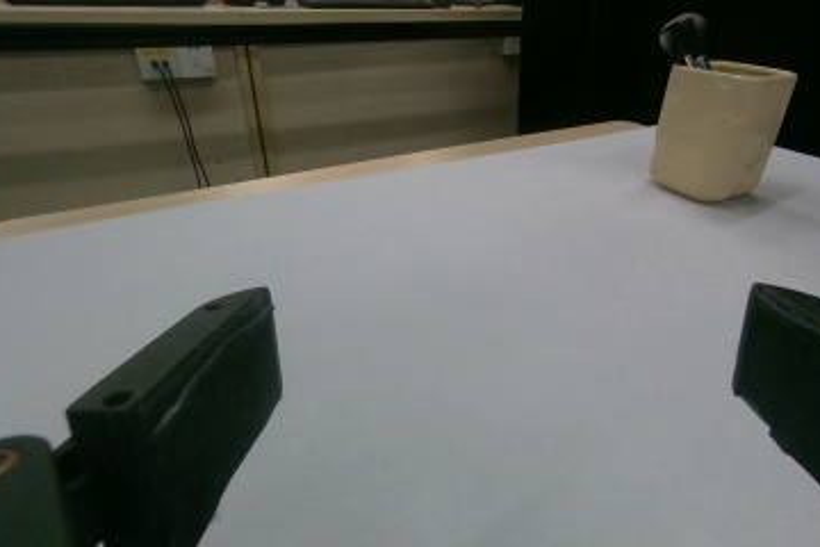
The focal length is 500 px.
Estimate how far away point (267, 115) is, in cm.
143.8
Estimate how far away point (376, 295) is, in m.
0.30
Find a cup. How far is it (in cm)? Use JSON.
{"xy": [725, 103], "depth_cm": 39.7}
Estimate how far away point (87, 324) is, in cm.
26.5
